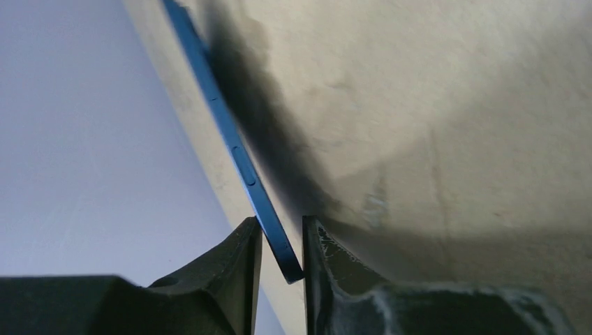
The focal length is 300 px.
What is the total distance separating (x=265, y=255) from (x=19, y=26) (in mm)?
418

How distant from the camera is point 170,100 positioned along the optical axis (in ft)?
1.307

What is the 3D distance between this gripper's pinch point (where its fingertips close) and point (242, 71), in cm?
7.8

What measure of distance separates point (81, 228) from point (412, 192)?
0.419 m

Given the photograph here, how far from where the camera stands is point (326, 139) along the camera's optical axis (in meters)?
0.113

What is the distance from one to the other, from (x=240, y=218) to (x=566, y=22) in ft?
1.020

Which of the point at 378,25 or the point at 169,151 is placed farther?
the point at 169,151

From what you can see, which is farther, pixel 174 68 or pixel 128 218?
pixel 128 218

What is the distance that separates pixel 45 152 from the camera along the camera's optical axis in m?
0.364

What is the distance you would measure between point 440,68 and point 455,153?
0.020 m

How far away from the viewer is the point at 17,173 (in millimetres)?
352

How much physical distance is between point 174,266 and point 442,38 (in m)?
0.423

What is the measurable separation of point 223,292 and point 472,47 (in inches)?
2.88

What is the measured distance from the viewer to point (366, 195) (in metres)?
0.107

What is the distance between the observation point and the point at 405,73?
7.1cm

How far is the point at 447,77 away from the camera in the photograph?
0.206 ft

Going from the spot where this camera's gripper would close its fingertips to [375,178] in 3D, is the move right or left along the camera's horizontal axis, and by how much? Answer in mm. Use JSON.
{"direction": "right", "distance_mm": 32}

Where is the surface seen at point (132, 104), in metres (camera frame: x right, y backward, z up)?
(-0.229, -0.406, 0.090)

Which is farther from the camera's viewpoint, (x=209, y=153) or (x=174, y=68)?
(x=209, y=153)

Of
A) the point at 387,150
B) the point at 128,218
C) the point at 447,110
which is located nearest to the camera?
the point at 447,110

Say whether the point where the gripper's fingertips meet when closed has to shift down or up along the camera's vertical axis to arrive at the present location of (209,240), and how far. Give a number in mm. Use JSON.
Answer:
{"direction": "down", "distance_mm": 73}

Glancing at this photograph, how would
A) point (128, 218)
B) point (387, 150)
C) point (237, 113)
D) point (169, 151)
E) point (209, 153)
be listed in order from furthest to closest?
point (169, 151) → point (128, 218) → point (209, 153) → point (237, 113) → point (387, 150)

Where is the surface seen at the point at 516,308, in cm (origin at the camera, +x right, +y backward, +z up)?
(2.3, -3.1, -1.5)

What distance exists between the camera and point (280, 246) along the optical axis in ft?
0.407

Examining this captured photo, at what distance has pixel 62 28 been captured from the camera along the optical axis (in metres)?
0.388

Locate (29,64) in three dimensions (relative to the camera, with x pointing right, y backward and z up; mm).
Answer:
(-337, -370, 132)

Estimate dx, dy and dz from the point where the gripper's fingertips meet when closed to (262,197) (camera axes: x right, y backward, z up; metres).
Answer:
(-0.008, 0.021, 0.014)
